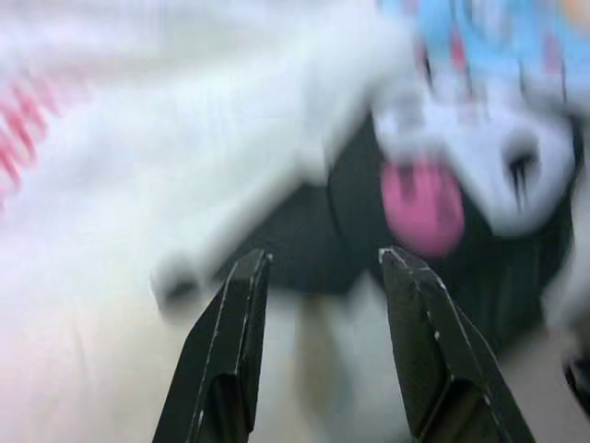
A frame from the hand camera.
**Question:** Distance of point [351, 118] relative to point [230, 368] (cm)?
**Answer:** ~14.3 cm

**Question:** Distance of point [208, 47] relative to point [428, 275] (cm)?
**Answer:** ~18.2 cm

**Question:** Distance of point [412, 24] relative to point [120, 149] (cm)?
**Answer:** ~16.8 cm

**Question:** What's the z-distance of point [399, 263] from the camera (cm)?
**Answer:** ~9.4 cm

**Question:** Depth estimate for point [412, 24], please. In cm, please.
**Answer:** ~21.1 cm

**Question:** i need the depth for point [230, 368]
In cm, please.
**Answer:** ~6.6 cm

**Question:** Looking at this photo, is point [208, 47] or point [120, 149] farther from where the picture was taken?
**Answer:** point [208, 47]

